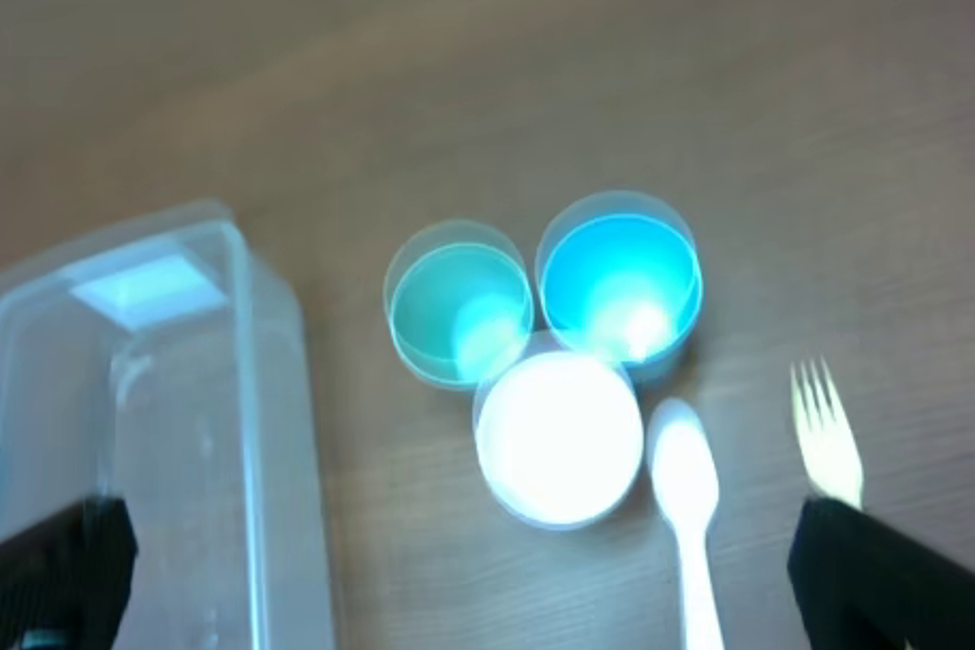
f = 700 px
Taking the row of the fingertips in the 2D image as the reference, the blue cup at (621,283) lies above it.
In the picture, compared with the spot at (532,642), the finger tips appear higher.
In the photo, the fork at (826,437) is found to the right of the gripper.
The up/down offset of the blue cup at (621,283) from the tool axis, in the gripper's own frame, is 85 millimeters down.
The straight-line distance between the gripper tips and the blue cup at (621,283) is 296 millimeters.
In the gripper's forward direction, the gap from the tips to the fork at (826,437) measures 217 millimeters.
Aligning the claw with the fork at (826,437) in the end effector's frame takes 190 millimeters right and 148 millimeters down.
